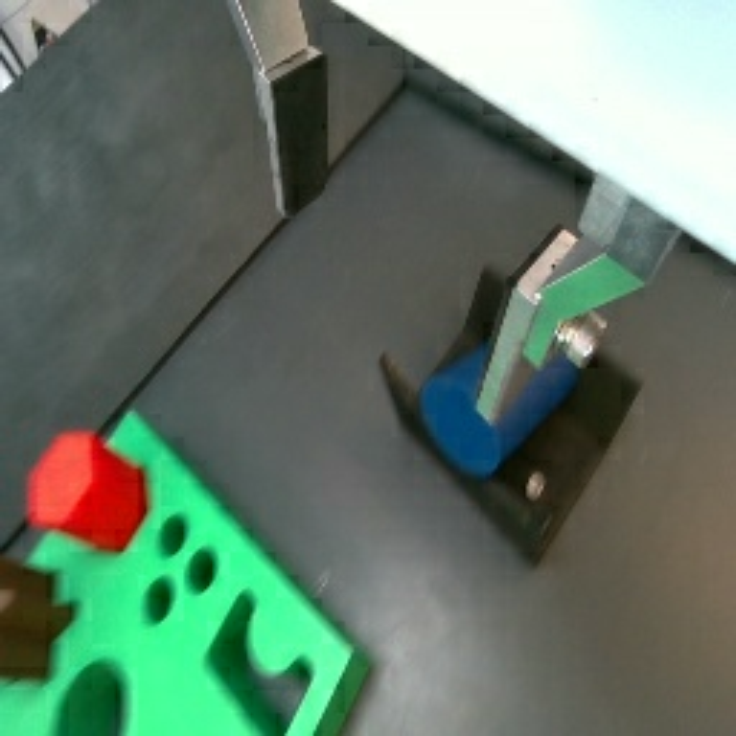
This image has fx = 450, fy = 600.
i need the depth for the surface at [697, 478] about 27.9 cm
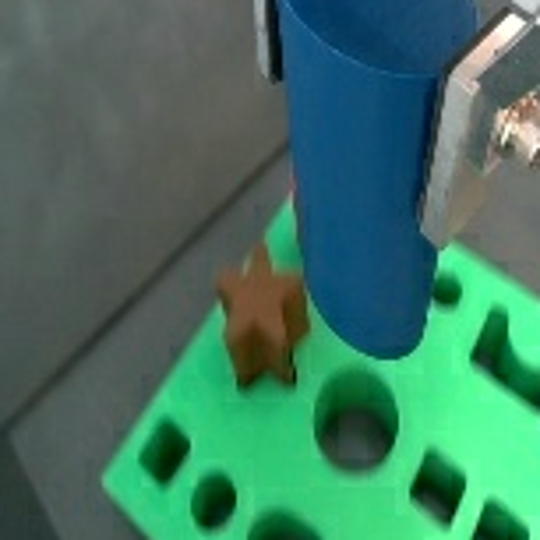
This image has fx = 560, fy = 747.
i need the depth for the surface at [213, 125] about 46.7 cm
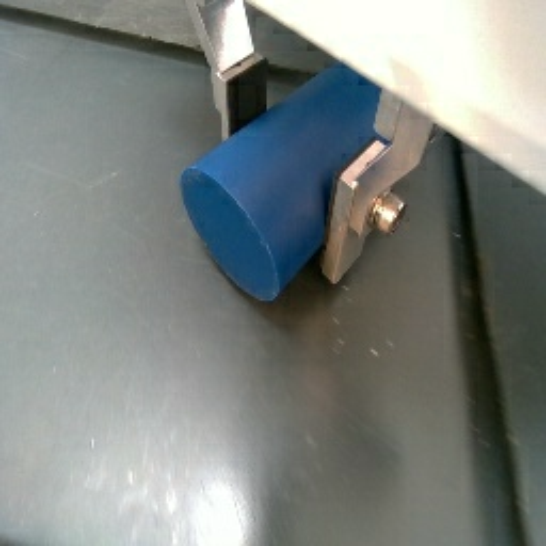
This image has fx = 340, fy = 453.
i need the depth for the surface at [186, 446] about 11.0 cm
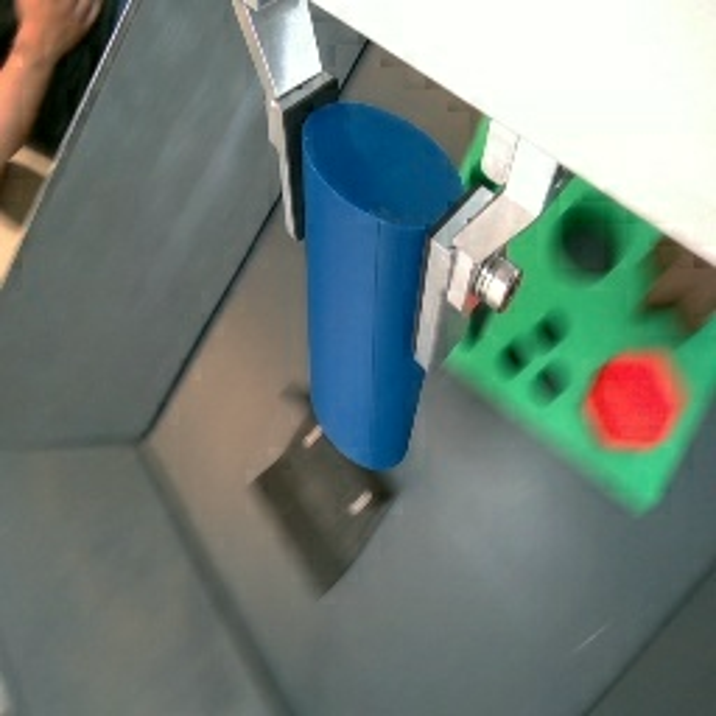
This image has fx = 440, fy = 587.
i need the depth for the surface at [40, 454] about 56.7 cm
